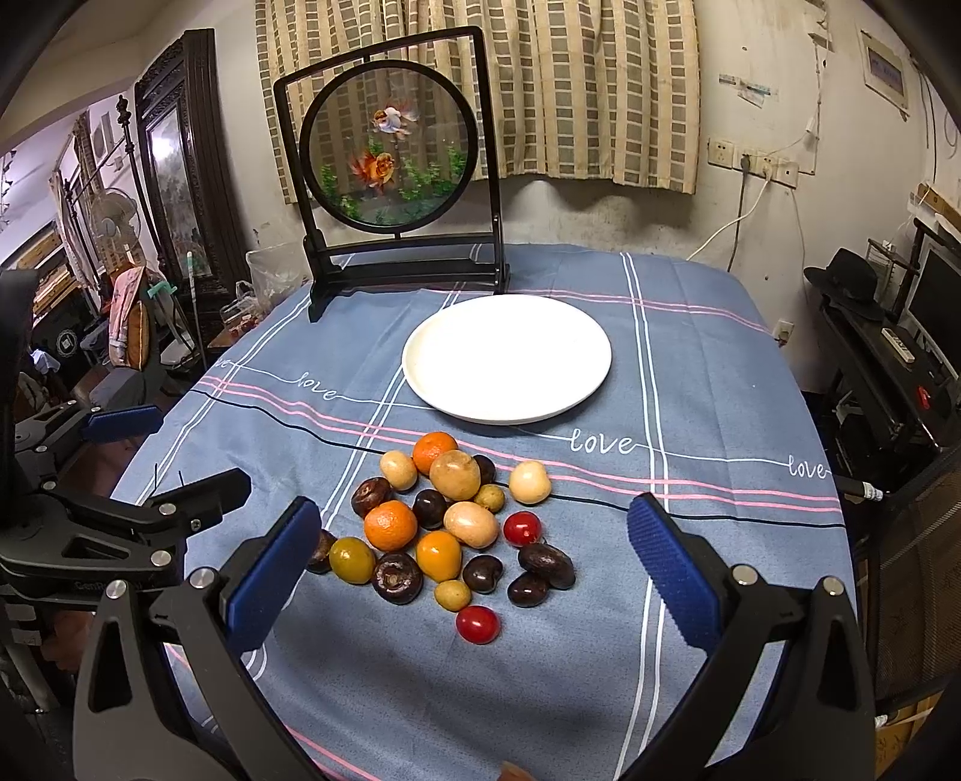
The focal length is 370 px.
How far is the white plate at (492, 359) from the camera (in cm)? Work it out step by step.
True size ≈ 25.6 cm
Opposite edges: (402, 359), (611, 359)
Size in the image = 611 - 402 = 209 px
Distance = focal length * true size / size in the image = 370 * 25.6 / 209 = 45.3 cm
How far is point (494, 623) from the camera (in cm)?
23.0
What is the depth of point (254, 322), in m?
1.22
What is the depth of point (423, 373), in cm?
45.3
